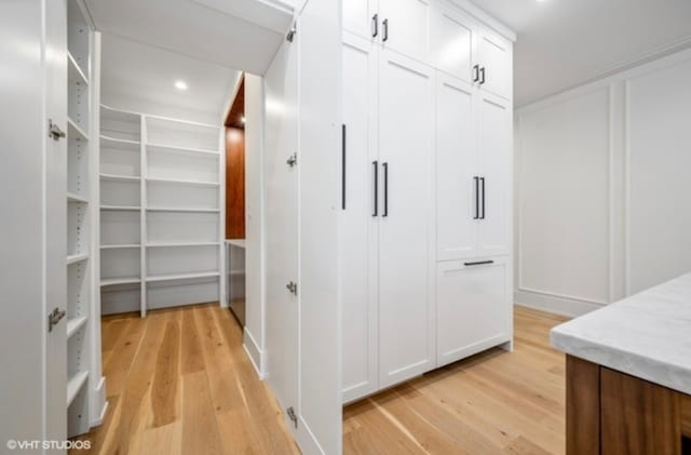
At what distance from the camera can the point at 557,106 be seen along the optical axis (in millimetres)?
3107

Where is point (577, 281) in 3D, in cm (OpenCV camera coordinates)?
(254, 59, 295)

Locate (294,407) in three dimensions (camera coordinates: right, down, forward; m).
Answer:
(-0.25, 0.89, 1.32)

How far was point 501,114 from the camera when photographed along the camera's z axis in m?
2.12

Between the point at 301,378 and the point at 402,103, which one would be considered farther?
the point at 402,103

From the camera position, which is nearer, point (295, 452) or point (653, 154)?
point (295, 452)

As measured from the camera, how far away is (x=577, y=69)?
105 inches

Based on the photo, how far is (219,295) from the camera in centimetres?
369

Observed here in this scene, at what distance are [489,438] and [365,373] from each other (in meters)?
0.66

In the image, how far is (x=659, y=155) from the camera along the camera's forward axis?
2461 millimetres

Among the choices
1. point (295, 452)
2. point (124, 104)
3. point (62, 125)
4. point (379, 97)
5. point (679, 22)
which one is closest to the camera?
point (62, 125)

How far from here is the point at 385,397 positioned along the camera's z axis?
1.65 metres

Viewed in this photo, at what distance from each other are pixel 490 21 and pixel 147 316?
4.39 m

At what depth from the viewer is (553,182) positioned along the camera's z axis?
3.13m

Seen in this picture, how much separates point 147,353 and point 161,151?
8.15 ft

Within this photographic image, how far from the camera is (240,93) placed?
8.93 ft

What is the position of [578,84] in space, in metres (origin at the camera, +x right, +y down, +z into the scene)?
(2.51, -1.54, 2.91)

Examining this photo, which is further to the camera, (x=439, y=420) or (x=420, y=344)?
(x=420, y=344)

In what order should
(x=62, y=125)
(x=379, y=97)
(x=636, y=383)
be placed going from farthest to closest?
(x=379, y=97) > (x=62, y=125) > (x=636, y=383)

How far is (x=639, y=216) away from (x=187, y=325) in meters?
4.60

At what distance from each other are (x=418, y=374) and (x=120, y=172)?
3.90 metres

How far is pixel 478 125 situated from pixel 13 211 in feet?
7.76

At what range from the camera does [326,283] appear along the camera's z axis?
103 cm
